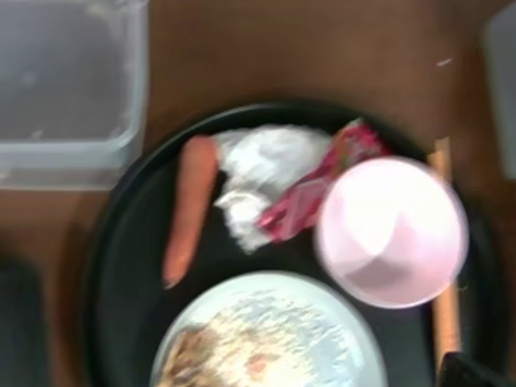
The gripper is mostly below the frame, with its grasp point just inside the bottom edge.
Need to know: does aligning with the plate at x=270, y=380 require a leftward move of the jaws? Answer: no
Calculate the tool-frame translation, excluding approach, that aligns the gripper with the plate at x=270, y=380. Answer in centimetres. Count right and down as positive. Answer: (5.4, 22.3)
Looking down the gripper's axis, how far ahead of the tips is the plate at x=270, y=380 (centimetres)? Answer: 22.1
